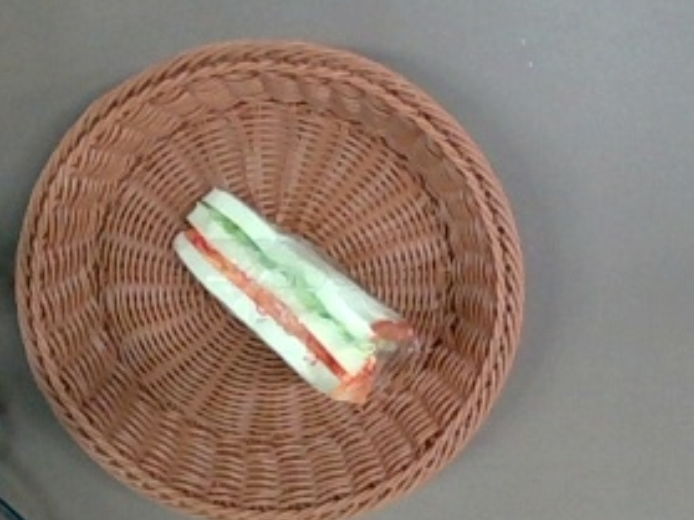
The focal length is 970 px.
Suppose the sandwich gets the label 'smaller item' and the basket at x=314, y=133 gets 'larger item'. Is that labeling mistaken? no
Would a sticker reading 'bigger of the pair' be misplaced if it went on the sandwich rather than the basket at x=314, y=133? yes
